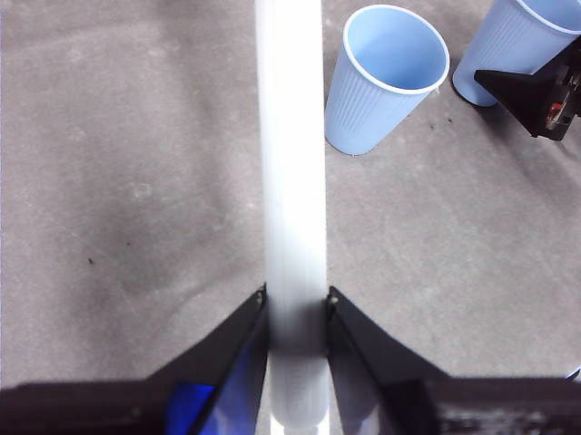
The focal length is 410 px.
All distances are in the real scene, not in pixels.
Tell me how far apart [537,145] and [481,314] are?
0.209 meters

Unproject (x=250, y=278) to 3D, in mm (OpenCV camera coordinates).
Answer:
(-37, 48, 323)

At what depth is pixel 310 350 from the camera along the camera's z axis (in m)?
0.117

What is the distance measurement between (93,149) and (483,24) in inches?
14.08

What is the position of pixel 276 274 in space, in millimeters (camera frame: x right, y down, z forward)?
(-6, 16, 116)

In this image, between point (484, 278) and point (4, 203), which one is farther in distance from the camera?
point (484, 278)

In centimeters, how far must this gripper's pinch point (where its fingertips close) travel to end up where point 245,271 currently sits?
19.6

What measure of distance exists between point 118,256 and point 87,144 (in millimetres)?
101

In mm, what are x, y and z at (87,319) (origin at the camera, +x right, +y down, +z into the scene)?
(-146, 71, 288)

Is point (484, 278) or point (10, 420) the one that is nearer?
point (10, 420)

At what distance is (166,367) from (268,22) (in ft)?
0.292

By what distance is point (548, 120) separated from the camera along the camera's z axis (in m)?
0.358

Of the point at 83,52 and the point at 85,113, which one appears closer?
the point at 85,113

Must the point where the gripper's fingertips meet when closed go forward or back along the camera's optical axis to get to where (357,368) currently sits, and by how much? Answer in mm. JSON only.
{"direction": "back", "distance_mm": 42}

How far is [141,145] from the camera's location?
1.135 feet

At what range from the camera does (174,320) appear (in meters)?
0.300

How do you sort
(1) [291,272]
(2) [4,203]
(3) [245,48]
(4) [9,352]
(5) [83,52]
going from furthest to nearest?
(3) [245,48] → (5) [83,52] → (2) [4,203] → (4) [9,352] → (1) [291,272]

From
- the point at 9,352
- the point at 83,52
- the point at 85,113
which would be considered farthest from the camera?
the point at 83,52

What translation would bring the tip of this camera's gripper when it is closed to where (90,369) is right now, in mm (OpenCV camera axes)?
(-138, 74, 144)

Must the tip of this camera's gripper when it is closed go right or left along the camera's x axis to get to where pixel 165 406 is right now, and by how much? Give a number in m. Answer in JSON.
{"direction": "left", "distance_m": 0.017}

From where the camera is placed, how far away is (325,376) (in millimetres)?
121

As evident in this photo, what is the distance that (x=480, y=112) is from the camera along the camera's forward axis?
44.3cm

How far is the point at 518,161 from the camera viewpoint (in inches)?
16.84

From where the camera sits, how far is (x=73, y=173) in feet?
1.067

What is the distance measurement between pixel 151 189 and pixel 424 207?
0.241m

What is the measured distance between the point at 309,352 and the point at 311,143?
0.059m

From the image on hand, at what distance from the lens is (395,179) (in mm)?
388
